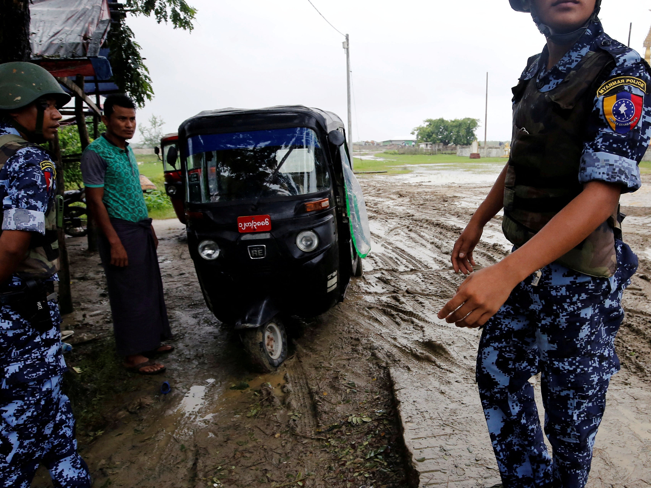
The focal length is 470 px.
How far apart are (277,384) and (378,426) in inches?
39.5

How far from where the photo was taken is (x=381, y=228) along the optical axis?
9399 millimetres

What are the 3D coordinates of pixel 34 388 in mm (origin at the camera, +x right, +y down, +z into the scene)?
(-1305, 652, 2233)

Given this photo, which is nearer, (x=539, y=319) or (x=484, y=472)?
(x=539, y=319)

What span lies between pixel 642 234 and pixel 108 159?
313 inches

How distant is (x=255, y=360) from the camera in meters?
3.83

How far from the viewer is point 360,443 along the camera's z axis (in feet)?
9.55

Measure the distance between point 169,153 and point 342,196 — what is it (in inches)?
62.4

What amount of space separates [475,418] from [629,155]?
1.97 metres

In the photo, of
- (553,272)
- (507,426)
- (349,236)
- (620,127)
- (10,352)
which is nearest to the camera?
(620,127)

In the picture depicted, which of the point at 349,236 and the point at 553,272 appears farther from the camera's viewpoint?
the point at 349,236

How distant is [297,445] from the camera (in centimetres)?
298

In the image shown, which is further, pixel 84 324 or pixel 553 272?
pixel 84 324

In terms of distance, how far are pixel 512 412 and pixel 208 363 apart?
10.1 feet

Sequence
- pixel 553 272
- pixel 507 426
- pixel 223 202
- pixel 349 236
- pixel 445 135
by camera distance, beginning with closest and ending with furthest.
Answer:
pixel 553 272
pixel 507 426
pixel 223 202
pixel 349 236
pixel 445 135

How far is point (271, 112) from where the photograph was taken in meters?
4.01

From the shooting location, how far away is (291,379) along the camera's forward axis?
378 centimetres

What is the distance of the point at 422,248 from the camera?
24.8 ft

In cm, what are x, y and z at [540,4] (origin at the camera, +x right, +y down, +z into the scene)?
(72, -80, 152)

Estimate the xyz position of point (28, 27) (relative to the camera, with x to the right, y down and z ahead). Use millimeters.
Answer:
(-2200, -1618, 3661)

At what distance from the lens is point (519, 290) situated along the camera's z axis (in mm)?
1655

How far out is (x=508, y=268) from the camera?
49.9 inches

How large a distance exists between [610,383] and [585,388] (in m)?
2.09
